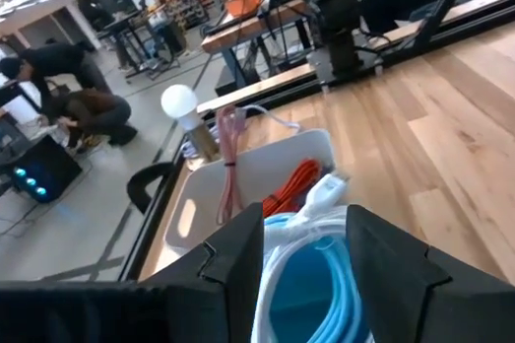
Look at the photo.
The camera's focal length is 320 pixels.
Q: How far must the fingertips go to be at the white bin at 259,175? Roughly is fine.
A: about 320 mm
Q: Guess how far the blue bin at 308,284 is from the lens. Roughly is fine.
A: about 276 mm
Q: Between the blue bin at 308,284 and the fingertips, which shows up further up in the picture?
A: the fingertips
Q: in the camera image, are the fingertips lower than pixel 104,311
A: no
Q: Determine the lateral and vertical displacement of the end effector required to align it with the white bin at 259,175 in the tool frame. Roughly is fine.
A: 40 mm left; 100 mm down
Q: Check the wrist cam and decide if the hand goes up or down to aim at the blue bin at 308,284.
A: down
